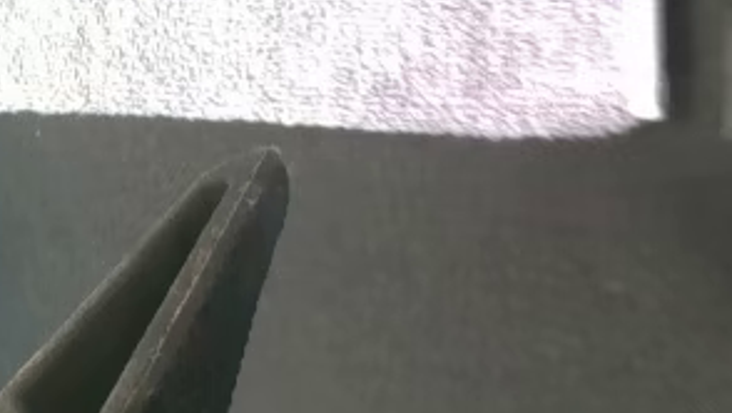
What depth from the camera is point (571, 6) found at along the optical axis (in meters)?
0.171

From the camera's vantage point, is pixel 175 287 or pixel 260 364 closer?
pixel 175 287

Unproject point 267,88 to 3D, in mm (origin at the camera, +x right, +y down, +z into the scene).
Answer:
(-24, -30, 216)

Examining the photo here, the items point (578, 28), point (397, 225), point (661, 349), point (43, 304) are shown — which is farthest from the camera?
point (43, 304)

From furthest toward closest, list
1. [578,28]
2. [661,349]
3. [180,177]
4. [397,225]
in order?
[180,177]
[397,225]
[661,349]
[578,28]

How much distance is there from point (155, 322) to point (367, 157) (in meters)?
0.127

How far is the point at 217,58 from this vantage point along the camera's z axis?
221 millimetres

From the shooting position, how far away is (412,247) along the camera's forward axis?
221mm

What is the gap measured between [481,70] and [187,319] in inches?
4.36

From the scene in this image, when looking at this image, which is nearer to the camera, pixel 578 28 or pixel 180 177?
pixel 578 28

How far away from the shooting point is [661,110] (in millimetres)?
170

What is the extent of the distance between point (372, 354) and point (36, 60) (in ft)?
0.420

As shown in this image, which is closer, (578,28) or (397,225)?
(578,28)

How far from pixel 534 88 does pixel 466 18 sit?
22mm

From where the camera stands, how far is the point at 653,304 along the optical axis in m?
0.192

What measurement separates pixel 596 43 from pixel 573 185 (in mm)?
37

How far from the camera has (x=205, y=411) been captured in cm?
10.1

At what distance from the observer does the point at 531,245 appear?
7.99 inches

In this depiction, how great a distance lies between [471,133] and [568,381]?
0.074 metres

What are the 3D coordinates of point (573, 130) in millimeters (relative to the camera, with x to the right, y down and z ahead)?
(47, -17, 179)

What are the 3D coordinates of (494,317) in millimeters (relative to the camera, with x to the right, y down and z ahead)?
(35, 30, 216)

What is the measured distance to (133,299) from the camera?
0.099 metres

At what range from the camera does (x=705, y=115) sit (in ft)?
0.558
